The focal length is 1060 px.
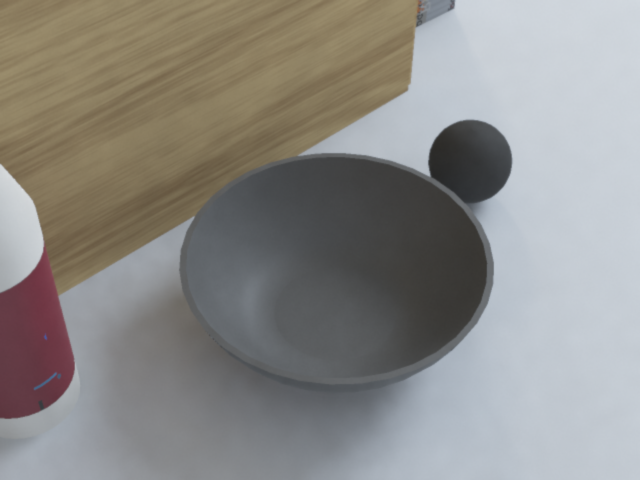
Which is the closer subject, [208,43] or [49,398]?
[49,398]

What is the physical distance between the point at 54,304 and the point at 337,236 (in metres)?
0.155

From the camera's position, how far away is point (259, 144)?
1.799 feet

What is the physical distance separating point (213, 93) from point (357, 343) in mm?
136

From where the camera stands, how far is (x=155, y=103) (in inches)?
18.85

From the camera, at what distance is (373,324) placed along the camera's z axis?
49.0 centimetres

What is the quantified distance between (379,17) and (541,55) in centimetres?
13.3

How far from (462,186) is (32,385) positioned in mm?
228

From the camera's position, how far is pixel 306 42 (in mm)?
529

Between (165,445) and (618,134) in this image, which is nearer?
(165,445)

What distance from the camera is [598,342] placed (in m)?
0.489

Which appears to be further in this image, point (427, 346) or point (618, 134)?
point (618, 134)

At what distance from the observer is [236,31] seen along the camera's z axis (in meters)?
0.489

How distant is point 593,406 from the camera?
0.464 meters

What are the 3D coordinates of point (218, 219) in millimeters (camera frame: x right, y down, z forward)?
(-47, -10, 495)

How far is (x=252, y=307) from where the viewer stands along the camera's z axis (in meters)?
0.494

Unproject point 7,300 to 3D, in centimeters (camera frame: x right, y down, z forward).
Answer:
(-11.5, 2.2, 39.1)
